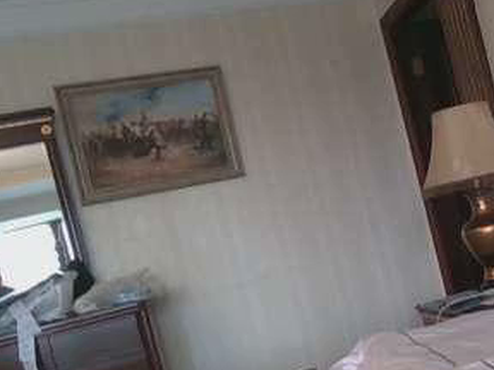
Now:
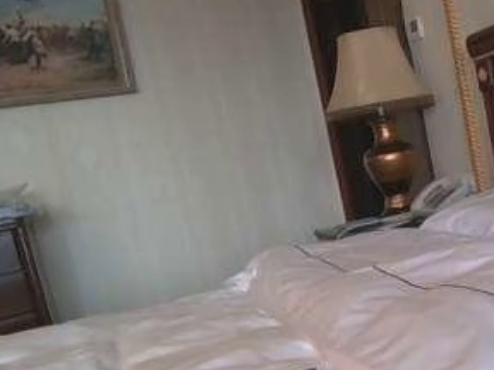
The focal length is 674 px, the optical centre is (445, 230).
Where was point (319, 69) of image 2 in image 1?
[415, 146]
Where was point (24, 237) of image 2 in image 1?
[146, 319]
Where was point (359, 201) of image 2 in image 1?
[458, 272]
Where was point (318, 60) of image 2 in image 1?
[413, 138]
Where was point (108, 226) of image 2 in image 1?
[221, 305]
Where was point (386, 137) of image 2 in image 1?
[483, 210]
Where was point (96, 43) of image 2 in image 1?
[208, 133]
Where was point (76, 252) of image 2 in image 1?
[192, 330]
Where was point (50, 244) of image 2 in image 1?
[169, 325]
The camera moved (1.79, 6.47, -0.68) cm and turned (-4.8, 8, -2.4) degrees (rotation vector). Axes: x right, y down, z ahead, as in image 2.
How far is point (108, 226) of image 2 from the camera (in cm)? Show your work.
In image 1: (221, 305)
Lens distortion: small
Corrected for the turn = (221, 305) rotated by (4.8, -8, 2.4) degrees = (110, 239)
Parallax in y = 239 - 226 = 13 px
Pixels from centre = 239 - 230 = 9 px
Depth = (focal length × move down - pixels from centre × move ahead) / parallax = (674 × 6.47 - 9 × (-0.68)) / 13 = (4360.78 - (-6.12)) / 13 = 4366.9 / 13 = 335.9 cm
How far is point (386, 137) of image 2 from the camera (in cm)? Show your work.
In image 1: (483, 210)
Lens distortion: small
Corrected for the turn = (483, 210) rotated by (4.8, -8, 2.4) degrees = (391, 153)
Parallax in y = 153 - 137 = 16 px
Pixels from centre = 153 - 230 = -77 px
Depth = (focal length × move down - pixels from centre × move ahead) / parallax = (674 × 6.47 - (-77) × (-0.68)) / 16 = (4360.78 - 52.36) / 16 = 4308.42 / 16 = 269.3 cm
